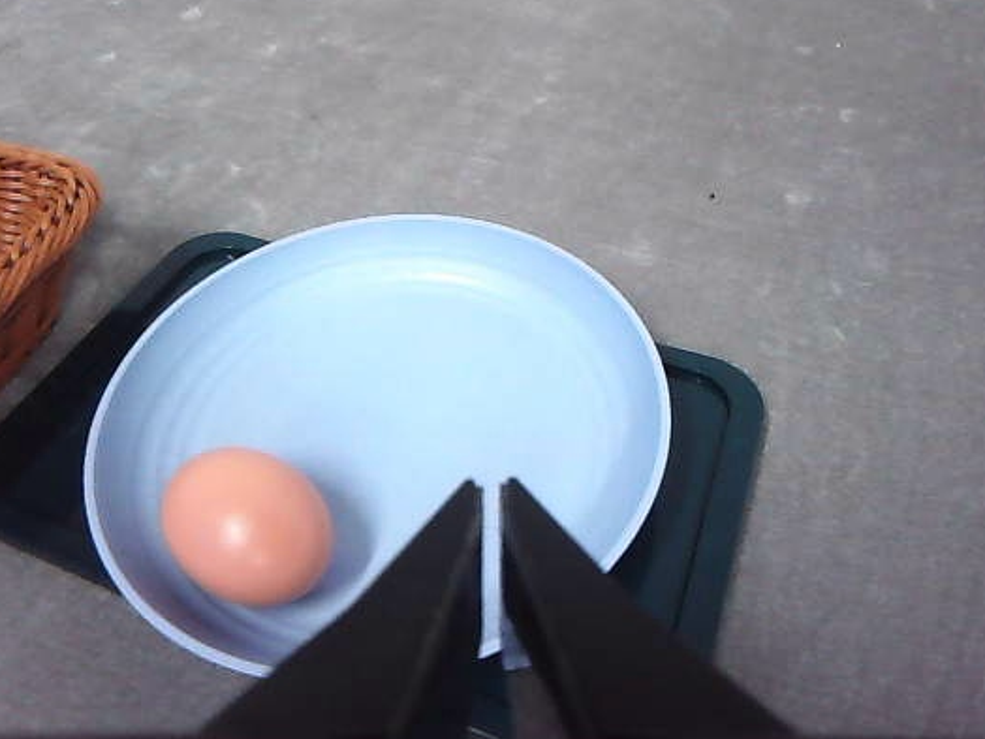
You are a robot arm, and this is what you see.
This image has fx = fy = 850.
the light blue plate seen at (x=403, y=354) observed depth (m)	0.34
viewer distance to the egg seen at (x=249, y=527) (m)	0.25
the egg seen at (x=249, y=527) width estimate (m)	0.06
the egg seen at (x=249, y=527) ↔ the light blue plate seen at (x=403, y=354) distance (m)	0.11
